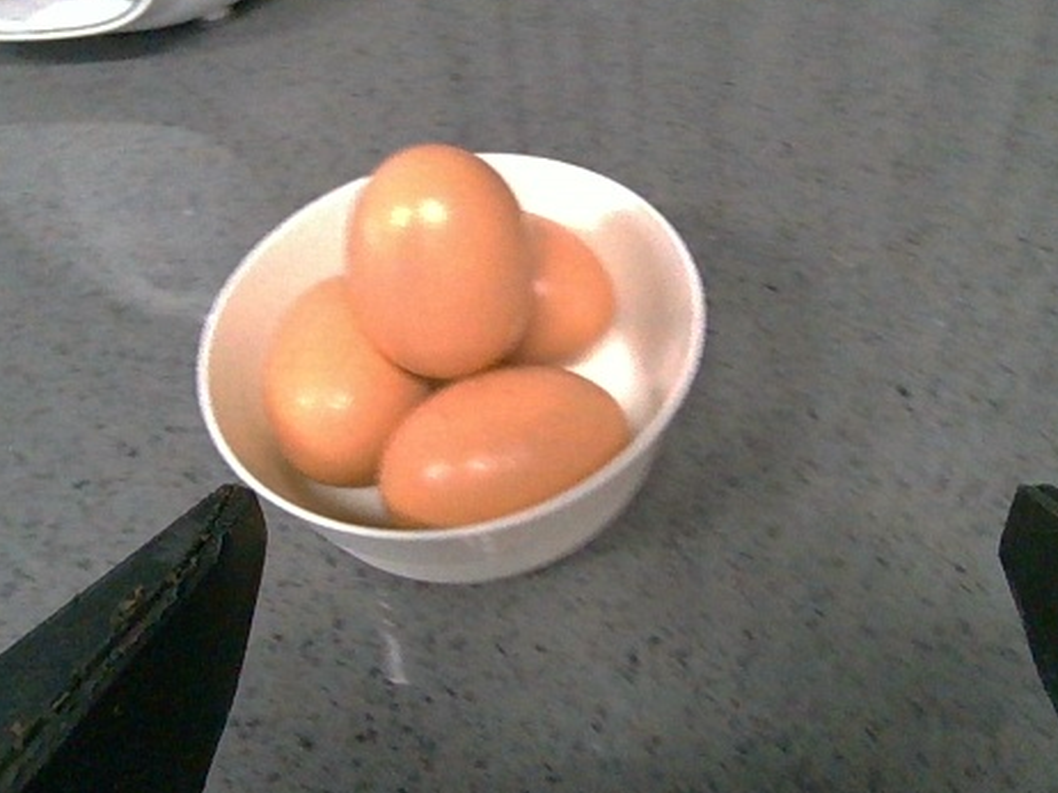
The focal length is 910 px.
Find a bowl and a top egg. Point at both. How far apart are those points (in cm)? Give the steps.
Bowl: at (642, 363), depth ≈ 23.5 cm
Top egg: at (438, 260), depth ≈ 18.6 cm
Difference across the image ≈ 5.3 cm
Depth difference = 23.5 − 18.6 = 4.9 cm
Distance = √(difference across the image² + depth difference²) = √(5.3² + 4.9²) = 7.2 cm
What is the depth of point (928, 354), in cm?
25.1
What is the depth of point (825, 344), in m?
0.256
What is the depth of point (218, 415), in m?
0.202
